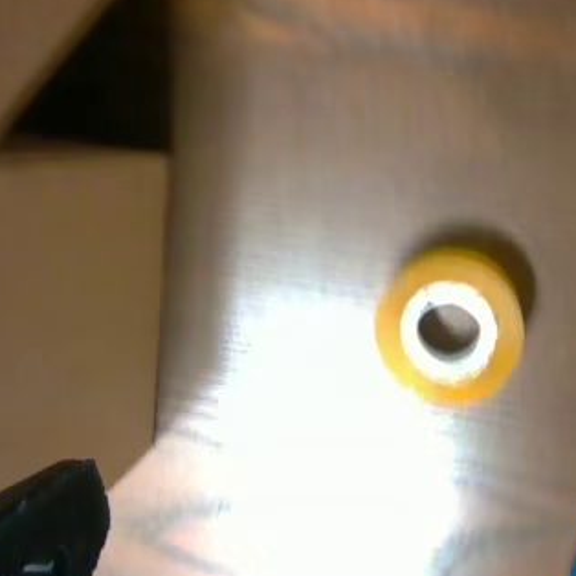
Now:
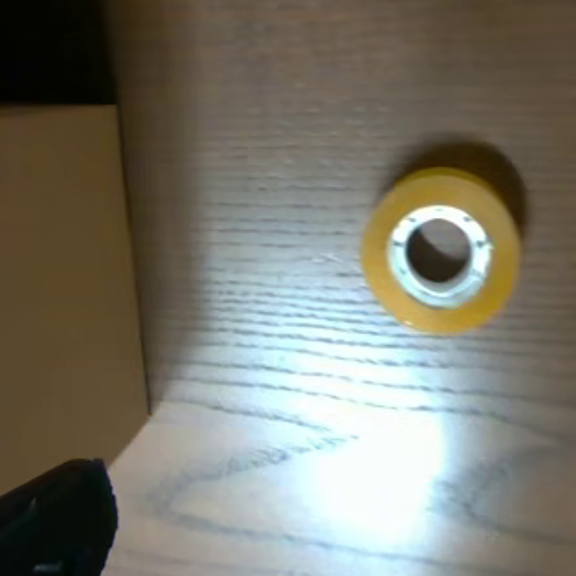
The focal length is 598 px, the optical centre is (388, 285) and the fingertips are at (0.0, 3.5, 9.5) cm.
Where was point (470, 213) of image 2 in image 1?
[481, 294]
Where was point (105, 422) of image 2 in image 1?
[111, 443]
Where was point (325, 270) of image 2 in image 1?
[339, 328]
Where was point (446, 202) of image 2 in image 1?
[461, 281]
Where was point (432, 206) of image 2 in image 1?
[447, 283]
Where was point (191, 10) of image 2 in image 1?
[250, 80]
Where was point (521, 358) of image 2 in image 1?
[515, 438]
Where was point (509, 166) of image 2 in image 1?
[521, 253]
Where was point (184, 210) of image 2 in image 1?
[216, 254]
